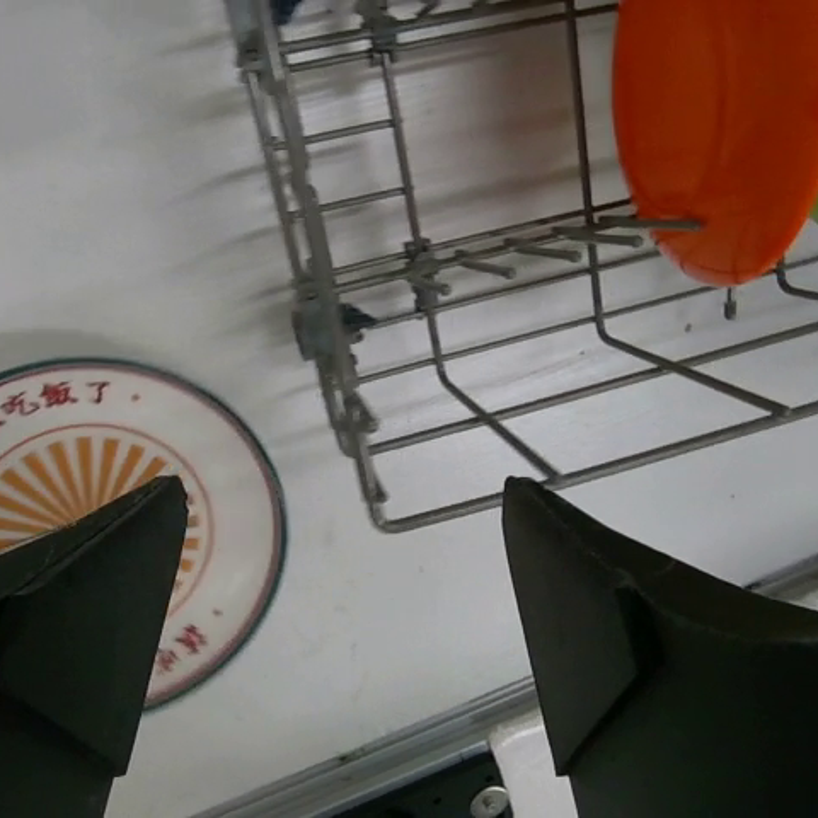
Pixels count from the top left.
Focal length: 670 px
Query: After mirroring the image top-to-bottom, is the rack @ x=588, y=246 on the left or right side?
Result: right
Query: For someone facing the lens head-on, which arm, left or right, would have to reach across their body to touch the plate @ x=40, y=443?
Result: left
